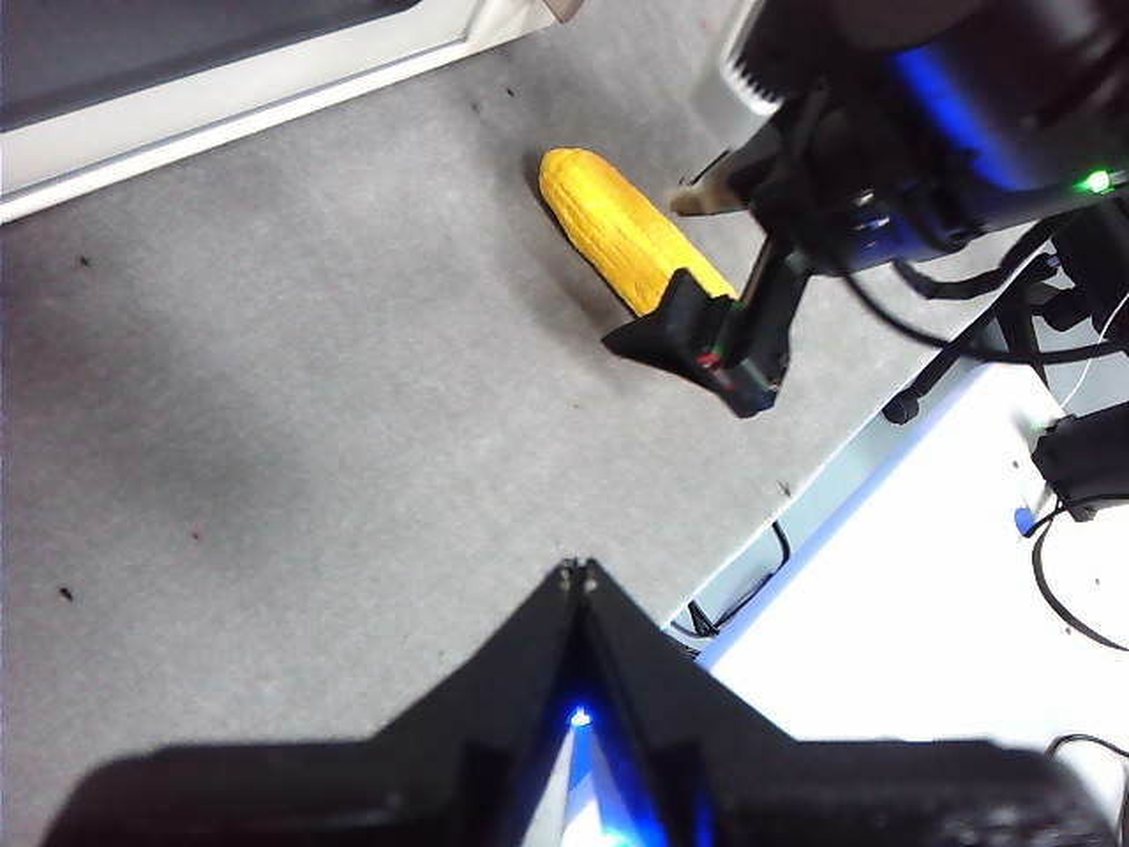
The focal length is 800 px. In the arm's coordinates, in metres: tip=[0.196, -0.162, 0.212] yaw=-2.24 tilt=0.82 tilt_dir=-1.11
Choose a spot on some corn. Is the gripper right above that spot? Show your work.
Corn: pixel (609, 223)
Where the gripper would land: (351, 686)
Error right in the picture ≈ 0.095 m
Error up in the picture ≈ 0.210 m
Picture right, in the arm's axes = (cos(yaw), sin(yaw)) = (cos(-2.24), sin(-2.24)) = (-0.620, -0.784)
Picture up, in the arm's axes = (-sin(yaw), cos(yaw)) = (0.784, -0.620)
Move = error right × picture right + error up × picture up = 0.095 × (-0.620, -0.784) + 0.210 × (0.784, -0.620) = (0.106, -0.205) m
Target = tip + move = (0.196, -0.162) + (0.106, -0.205) = (0.302, -0.367) m
Distance to move = √(0.106² + (-0.205)²) = 0.231 m
Lined up (within 0.02 m)? 0.231 ≥ 0.02, so no
